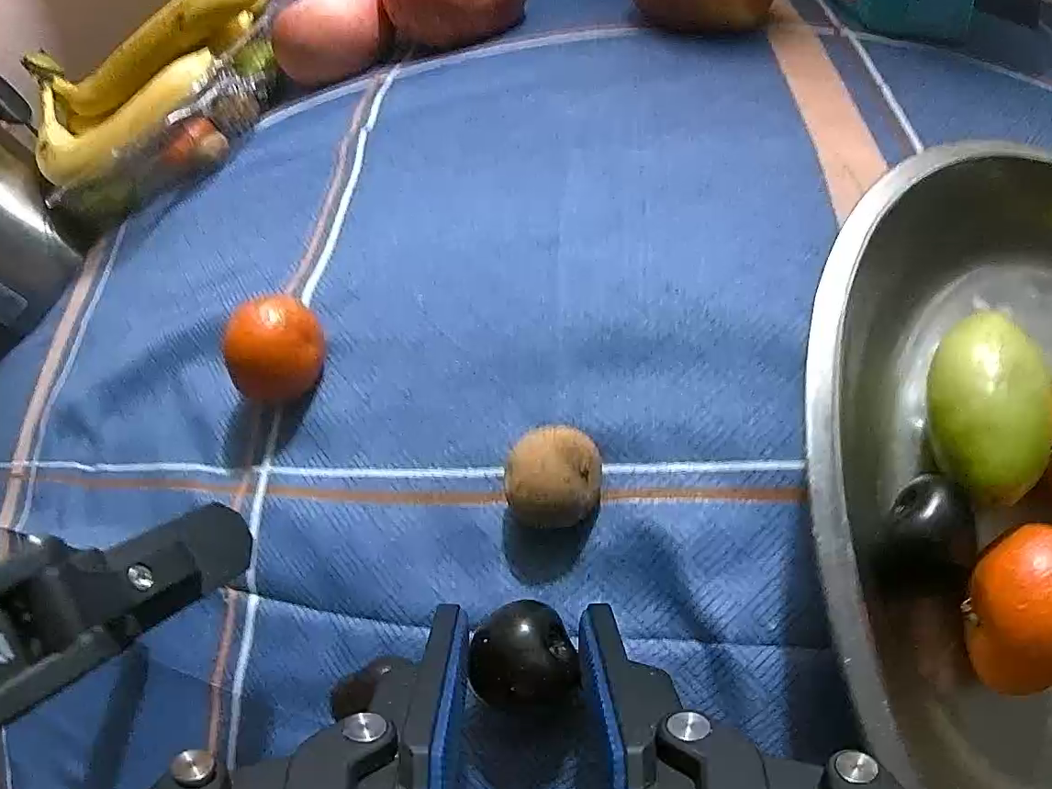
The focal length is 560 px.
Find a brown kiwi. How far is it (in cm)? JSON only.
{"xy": [553, 476], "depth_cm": 13.3}
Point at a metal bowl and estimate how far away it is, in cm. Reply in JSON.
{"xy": [869, 287], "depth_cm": 11.8}
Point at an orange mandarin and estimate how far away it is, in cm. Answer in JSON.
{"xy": [273, 347], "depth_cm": 16.4}
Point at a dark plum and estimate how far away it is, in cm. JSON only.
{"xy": [522, 655], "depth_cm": 11.8}
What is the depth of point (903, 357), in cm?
13.0
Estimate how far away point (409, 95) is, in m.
0.230
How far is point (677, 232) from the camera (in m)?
0.162
